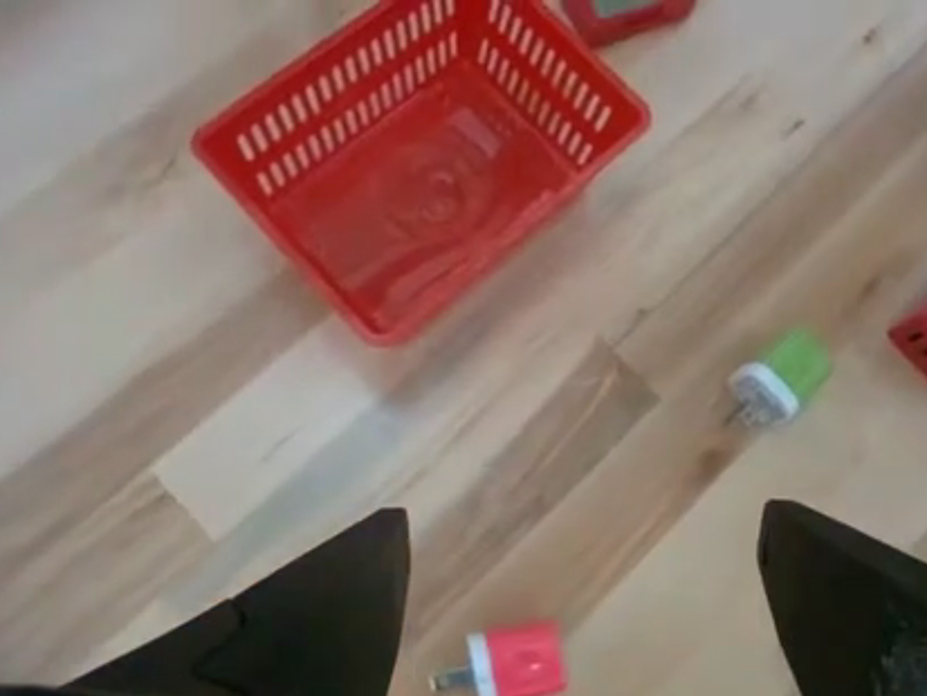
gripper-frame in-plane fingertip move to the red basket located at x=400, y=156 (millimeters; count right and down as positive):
-72, -52
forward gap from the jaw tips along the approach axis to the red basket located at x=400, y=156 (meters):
0.270
